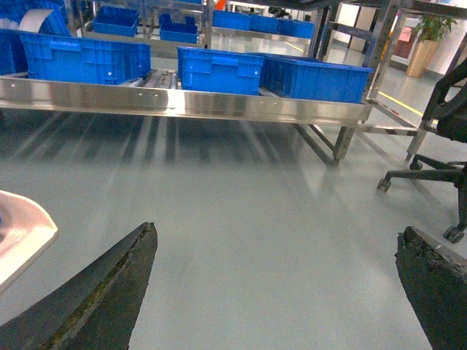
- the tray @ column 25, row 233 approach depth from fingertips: 100 millimetres
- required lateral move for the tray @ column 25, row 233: left
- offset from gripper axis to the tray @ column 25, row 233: left by 181 millimetres, down by 82 millimetres
